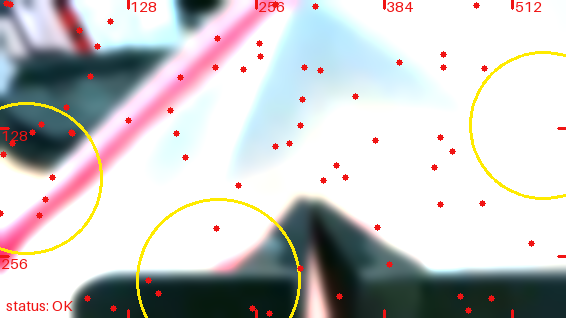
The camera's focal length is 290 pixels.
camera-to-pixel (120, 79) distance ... 46.6 centimetres
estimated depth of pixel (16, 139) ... 31.6 centimetres
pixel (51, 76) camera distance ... 44.0 centimetres
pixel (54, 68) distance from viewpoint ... 45.0 centimetres
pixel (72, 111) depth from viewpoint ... 33.1 centimetres
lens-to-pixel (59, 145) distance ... 29.3 centimetres
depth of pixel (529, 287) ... 3.5 centimetres
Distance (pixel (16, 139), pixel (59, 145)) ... 7.0 centimetres
